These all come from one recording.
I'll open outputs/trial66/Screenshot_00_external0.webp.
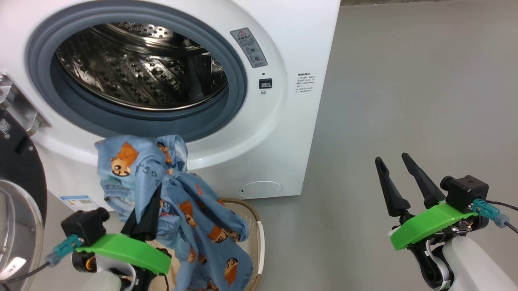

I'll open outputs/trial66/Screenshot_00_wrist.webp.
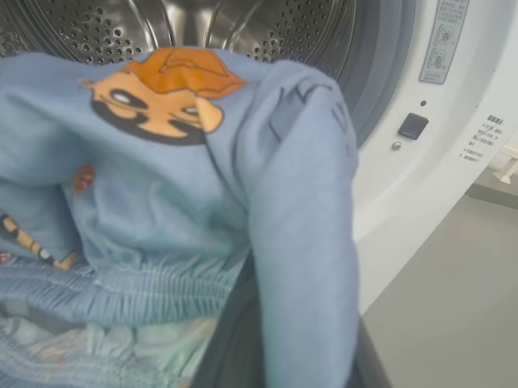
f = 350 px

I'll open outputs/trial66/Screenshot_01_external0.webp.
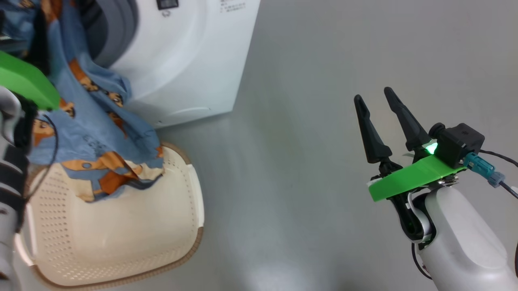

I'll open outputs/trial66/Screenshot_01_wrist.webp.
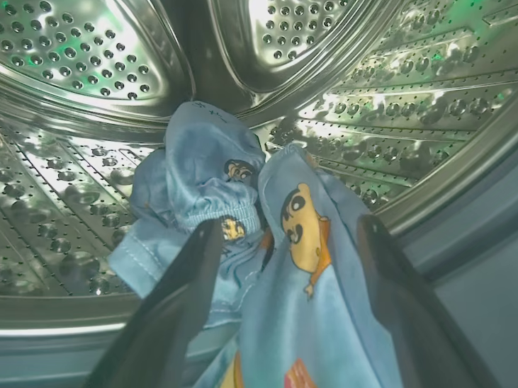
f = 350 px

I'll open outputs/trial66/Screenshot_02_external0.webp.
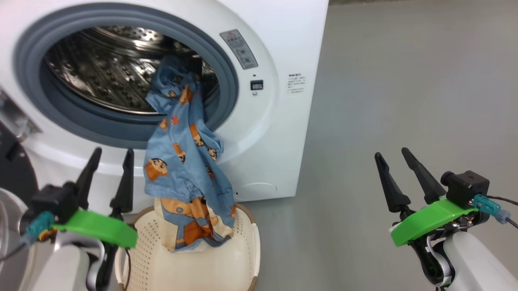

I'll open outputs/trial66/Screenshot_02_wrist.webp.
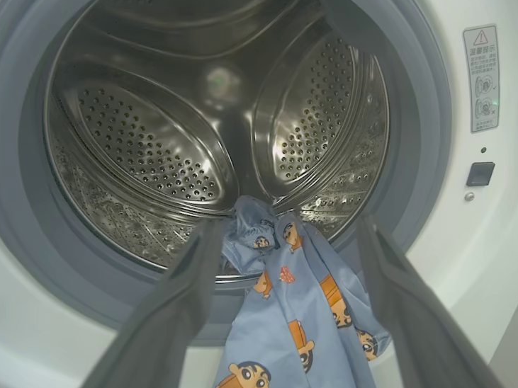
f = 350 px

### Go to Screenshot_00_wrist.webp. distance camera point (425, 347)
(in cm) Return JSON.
{"result_cm": 71.4}

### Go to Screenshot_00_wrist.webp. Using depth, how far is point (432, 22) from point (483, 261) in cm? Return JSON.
{"result_cm": 105.9}

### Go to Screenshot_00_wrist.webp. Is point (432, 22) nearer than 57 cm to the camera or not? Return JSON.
{"result": true}

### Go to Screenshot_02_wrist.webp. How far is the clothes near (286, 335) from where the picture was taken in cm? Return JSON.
{"result_cm": 30.4}

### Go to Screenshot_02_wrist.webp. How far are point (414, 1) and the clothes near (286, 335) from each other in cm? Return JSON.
{"result_cm": 27.7}

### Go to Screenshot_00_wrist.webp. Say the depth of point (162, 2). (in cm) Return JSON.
{"result_cm": 53.6}

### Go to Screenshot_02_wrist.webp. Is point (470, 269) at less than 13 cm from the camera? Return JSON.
{"result": false}

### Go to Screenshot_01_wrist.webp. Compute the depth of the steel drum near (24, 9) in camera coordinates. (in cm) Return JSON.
{"result_cm": 33.1}

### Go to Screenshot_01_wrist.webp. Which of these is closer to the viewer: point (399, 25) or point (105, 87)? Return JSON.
{"result": "point (399, 25)"}

